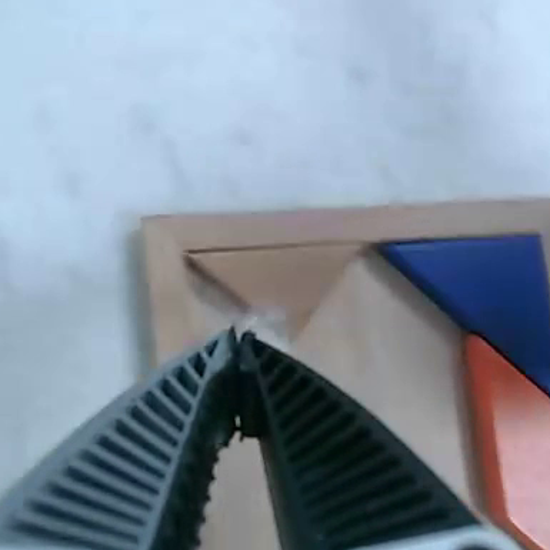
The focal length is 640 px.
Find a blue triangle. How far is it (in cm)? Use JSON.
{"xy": [482, 296], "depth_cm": 17.8}
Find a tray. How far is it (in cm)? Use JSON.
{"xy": [157, 282], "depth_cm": 16.3}
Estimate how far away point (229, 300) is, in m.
0.169
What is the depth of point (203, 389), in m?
0.108
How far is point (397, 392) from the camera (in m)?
0.176
